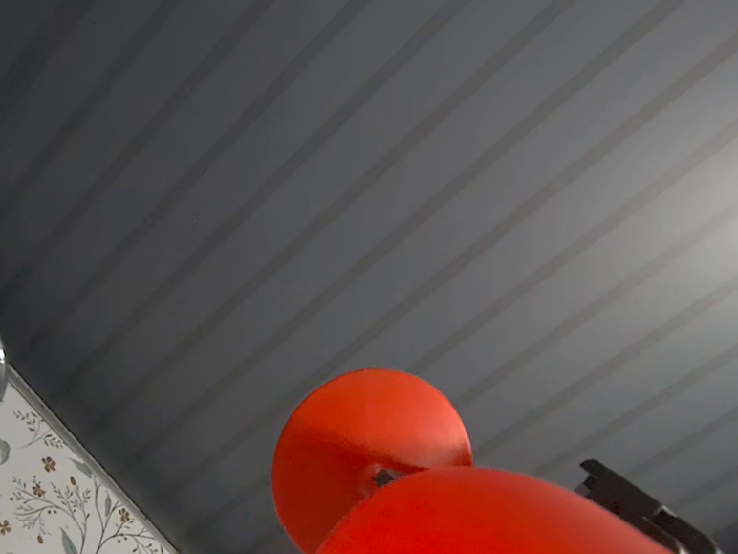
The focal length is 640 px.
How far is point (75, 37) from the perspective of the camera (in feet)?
2.05

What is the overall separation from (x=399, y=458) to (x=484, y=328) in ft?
1.49

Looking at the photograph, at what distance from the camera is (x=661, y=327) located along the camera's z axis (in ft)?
2.14

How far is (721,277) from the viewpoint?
0.64m

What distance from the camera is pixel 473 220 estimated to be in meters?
0.64

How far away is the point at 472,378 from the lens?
2.211 feet

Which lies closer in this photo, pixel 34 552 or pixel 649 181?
pixel 34 552

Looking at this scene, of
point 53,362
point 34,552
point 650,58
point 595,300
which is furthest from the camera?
point 53,362

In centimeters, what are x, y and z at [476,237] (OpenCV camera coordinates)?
(9.8, -2.9, 64.5)

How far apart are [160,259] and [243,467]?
0.24 meters

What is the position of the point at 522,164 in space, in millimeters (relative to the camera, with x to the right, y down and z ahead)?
(134, -89, 629)

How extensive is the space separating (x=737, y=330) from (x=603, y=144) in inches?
8.29

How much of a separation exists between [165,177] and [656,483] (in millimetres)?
583

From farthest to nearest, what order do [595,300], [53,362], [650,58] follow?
[53,362], [595,300], [650,58]

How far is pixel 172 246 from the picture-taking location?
2.170 ft

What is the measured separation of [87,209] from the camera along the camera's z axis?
0.66 meters

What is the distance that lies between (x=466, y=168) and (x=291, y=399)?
28.0cm

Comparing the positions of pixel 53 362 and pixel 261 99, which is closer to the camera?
pixel 261 99

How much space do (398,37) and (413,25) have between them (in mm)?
15

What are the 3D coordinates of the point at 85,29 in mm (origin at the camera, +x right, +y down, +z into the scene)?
(-270, -214, 622)

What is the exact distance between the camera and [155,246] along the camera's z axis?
662 millimetres

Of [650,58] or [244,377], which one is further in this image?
[244,377]

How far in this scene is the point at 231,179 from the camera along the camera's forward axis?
644mm
